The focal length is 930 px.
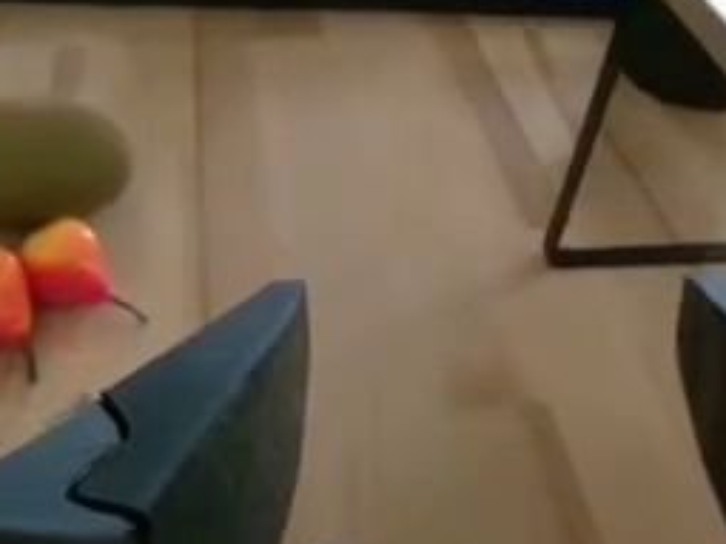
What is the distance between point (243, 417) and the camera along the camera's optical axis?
8.0 centimetres

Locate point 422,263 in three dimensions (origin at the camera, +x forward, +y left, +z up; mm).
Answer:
(390, -26, 4)

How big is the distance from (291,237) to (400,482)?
0.407ft

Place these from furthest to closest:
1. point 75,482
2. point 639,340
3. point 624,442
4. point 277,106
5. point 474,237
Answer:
point 277,106 > point 474,237 > point 639,340 > point 624,442 > point 75,482

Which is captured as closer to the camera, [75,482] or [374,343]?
[75,482]

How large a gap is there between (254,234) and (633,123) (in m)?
0.223

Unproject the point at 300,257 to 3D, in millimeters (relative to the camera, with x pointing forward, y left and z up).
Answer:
(385, 25, 7)

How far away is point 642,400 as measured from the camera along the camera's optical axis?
34.6 cm

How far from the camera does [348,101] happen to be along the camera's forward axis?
0.476 m

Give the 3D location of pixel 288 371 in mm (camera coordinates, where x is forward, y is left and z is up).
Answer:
(95, 7, -10)

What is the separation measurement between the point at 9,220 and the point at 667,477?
0.853 feet

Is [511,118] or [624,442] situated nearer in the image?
[624,442]

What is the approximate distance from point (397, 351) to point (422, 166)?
0.392 ft

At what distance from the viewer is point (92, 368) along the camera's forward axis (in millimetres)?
334

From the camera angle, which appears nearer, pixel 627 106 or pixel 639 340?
pixel 639 340

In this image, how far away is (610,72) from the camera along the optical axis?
37.6 centimetres

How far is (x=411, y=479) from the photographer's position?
1.024 feet

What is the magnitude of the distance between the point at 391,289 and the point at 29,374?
0.137 metres

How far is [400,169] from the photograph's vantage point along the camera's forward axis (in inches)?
17.17

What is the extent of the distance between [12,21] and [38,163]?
0.178 metres

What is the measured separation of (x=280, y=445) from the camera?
0.094 meters

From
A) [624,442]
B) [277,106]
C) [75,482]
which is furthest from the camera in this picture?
[277,106]

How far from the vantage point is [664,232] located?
1.380 feet
